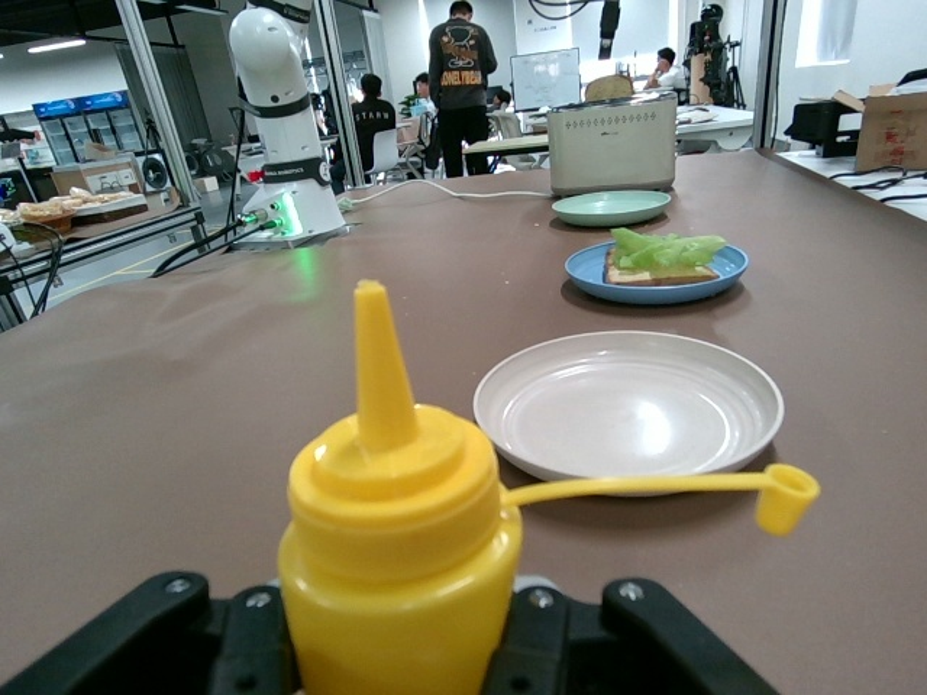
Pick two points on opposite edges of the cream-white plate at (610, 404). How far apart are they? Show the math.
Actual span: about 19.6 cm
Edge pixels: (474, 410), (781, 397)
Span in pixels = sqrt((781 - 474)^2 + (410 - 397)^2) = 307 px
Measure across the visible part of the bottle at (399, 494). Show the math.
Actual span: about 4.3 cm
Edge pixels: (290, 480), (517, 511)
Span in pixels = sqrt((517 - 290)^2 + (511 - 480)^2) = 229 px
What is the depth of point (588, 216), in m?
0.893
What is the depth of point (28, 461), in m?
0.439
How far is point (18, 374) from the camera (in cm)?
61.3
